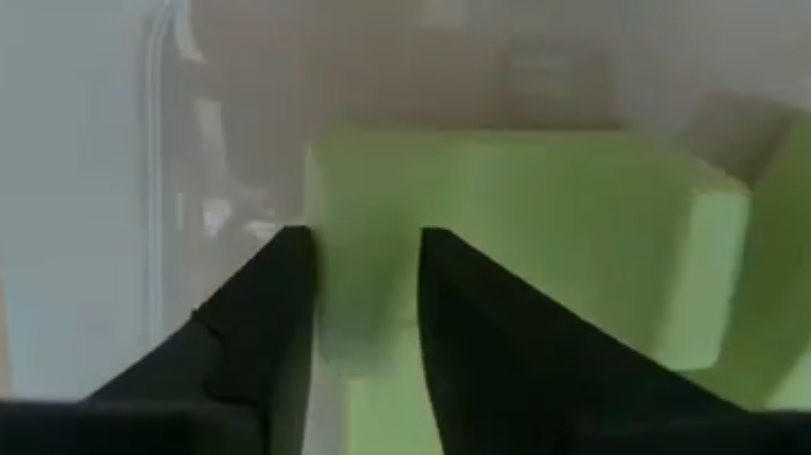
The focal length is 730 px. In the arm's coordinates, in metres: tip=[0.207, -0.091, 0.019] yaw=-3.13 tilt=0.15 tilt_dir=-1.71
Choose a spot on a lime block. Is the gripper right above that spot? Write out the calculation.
Lime block: at (530, 233)
Where the gripper would land: (365, 259)
Offset right in the image ≈ 0.029 m
Offset up in the image ≈ 0.000 m
Image right, in the arm's axes = (cos(yaw), sin(yaw)) = (cos(-3.13), sin(-3.13)) = (-1.000, -0.012)
Image up, in the arm's axes = (-sin(yaw), cos(yaw)) = (0.012, -1.000)
Move = offset right × image right + offset up × image up = 0.029 × (-1.000, -0.012) + 0.000 × (0.012, -1.000) = (-0.029, 0.000) m
New position = tip + move = (0.207, -0.091) + (-0.029, 0.000) = (0.178, -0.091) m
Length of the move = √((-0.029)² + 0.000²) = 0.029 m
Lined up (within 0.02 m)? 0.029 ≥ 0.02, so no
